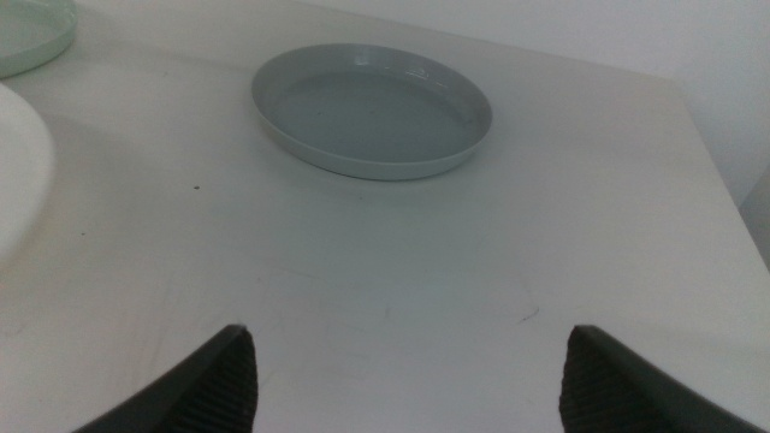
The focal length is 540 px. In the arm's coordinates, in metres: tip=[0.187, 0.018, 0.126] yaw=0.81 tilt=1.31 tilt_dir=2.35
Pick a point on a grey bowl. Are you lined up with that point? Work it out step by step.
Grey bowl: at (369, 110)
Spot straight below the gripper: below the picture
Gap right in the picture ≈ -0.009 m
Gap up in the picture ≈ 0.330 m
Picture right, in the arm's axes = (cos(yaw), sin(yaw)) = (cos(0.81), sin(0.81)) = (0.689, 0.724)
Picture up, in the arm's axes = (-sin(yaw), cos(yaw)) = (-0.724, 0.689)
Move = gap right * picture right + gap up * picture up = -0.009 * (0.689, 0.724) + 0.330 * (-0.724, 0.689) = (-0.245, 0.221) m
New position = tip + move = (0.187, 0.018) + (-0.245, 0.221) = (-0.058, 0.239) m
Length of the move = sqrt((-0.245)^2 + 0.221^2) = 0.330 m
Lined up (within 0.02 m)? 0.330 >= 0.02, so no
